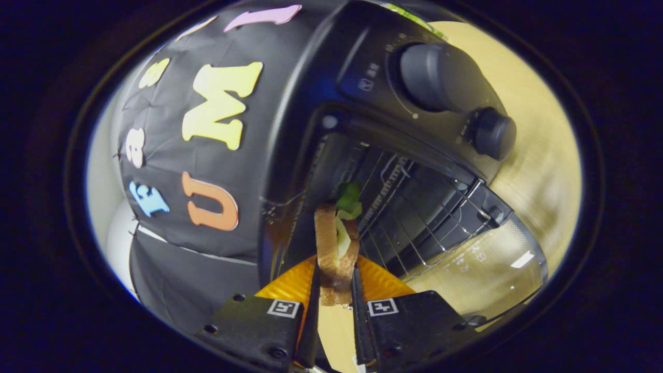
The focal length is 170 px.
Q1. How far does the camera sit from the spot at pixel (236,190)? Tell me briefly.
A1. The depth of the spot at pixel (236,190) is 21.0 inches.

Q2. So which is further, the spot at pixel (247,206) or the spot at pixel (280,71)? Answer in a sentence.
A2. For the spot at pixel (247,206) versus the spot at pixel (280,71), the deeper object is the spot at pixel (247,206).

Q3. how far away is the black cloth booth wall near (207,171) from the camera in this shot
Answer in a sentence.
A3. The picture puts the black cloth booth wall near (207,171) at a depth of 18.9 inches.

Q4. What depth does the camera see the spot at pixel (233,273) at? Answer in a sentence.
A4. Looking through the camera, the spot at pixel (233,273) is about 26.0 inches away.

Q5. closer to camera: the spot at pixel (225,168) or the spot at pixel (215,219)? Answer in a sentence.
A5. Between the spot at pixel (225,168) and the spot at pixel (215,219), the one closer to the camera is the spot at pixel (225,168).

